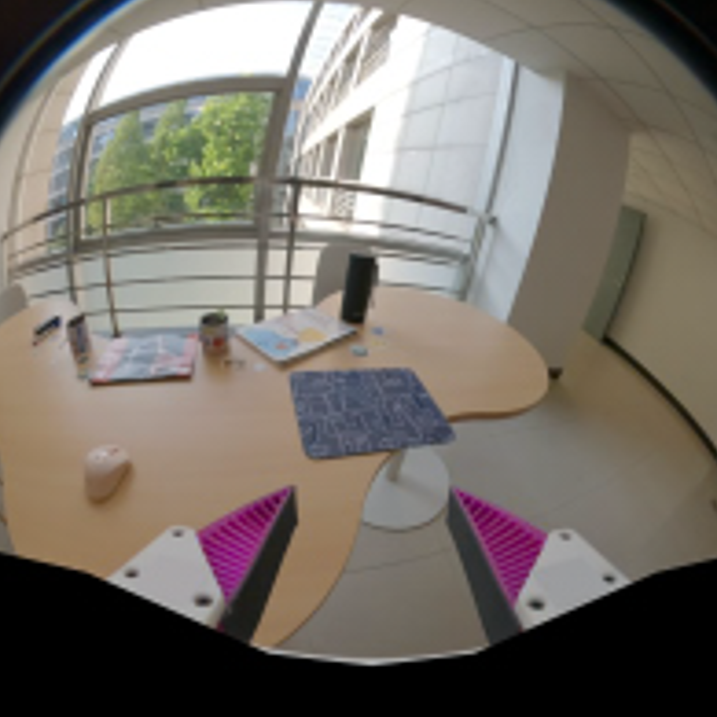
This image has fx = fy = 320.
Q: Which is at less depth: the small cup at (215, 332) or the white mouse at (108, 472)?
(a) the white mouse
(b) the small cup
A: a
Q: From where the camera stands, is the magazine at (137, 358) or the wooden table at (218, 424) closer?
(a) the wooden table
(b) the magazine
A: a
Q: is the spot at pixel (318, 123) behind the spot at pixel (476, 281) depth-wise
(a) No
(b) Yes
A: a
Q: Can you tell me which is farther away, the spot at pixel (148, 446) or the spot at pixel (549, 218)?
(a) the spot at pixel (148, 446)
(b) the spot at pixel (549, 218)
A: b
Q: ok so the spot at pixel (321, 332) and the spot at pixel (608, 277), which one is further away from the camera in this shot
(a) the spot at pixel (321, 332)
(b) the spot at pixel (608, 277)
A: b
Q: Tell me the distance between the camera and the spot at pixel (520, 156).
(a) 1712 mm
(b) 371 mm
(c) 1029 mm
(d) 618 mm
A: a
